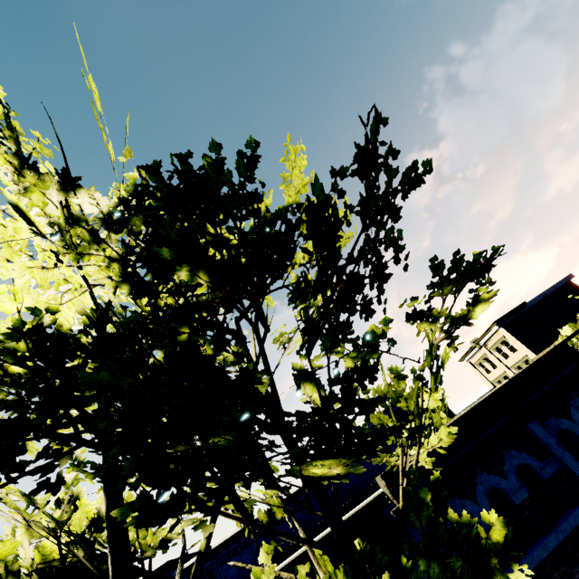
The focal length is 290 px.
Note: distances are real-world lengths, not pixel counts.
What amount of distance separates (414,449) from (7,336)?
6029mm

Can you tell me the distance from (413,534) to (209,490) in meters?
5.84

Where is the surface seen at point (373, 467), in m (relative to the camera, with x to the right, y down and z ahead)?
(4.98, 10.58, 17.23)

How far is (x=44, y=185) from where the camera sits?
372 cm

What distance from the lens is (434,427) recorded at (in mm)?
4770

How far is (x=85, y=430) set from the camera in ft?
8.19

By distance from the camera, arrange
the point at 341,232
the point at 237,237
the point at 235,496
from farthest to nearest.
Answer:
the point at 341,232 > the point at 237,237 > the point at 235,496

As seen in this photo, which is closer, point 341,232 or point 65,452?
point 65,452

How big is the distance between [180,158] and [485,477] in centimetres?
928

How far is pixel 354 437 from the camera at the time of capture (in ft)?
9.23

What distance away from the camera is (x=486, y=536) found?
2605mm

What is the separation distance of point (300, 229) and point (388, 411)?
133ft

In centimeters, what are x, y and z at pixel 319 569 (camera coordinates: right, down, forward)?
(46, 429, 443)

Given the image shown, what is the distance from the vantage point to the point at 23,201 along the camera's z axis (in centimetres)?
370

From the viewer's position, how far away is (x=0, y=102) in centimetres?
430

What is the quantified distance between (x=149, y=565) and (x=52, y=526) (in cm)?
154

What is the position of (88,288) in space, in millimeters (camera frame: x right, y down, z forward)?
(-2936, -20, 4223)

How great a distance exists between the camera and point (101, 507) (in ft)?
13.9

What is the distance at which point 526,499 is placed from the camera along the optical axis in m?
6.73

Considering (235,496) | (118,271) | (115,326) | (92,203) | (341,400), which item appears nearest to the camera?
(341,400)

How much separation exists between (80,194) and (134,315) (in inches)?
114

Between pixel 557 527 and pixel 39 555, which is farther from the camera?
pixel 557 527
